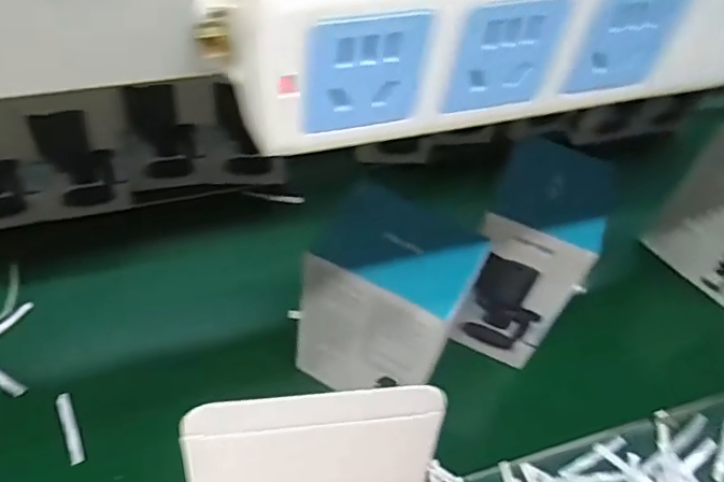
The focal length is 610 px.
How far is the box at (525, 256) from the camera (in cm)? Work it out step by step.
Edge pixels: (575, 149), (496, 360)
Actual size ~ 26.8 cm
Size in pixels = sqrt((575 - 496)**2 + (360 - 149)**2) = 225 px
Depth = focal length * actual size / size in pixels = 610 * 26.8 / 225 = 72.7 cm
